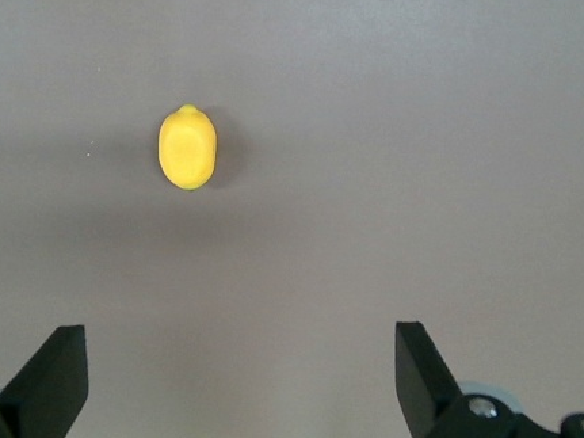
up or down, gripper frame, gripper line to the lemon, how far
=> Up by 1.2 centimetres.
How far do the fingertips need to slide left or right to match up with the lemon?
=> Left by 7.5 centimetres.
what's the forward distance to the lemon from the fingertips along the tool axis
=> About 38.1 centimetres.
